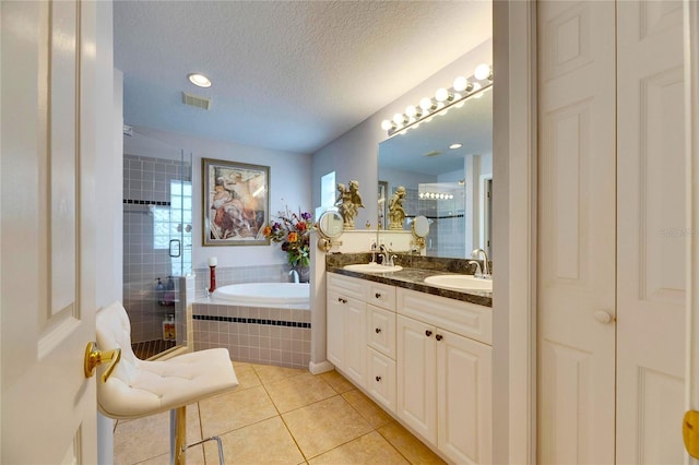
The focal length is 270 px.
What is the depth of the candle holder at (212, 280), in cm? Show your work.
Edges: (212, 266), (212, 292)
Physical size ≈ 31.6 cm
Apparent size = 292 − 266 = 26 px
Distance = focal length × physical size ÷ apparent size = 270 × 31.6 ÷ 26 = 328.2 cm
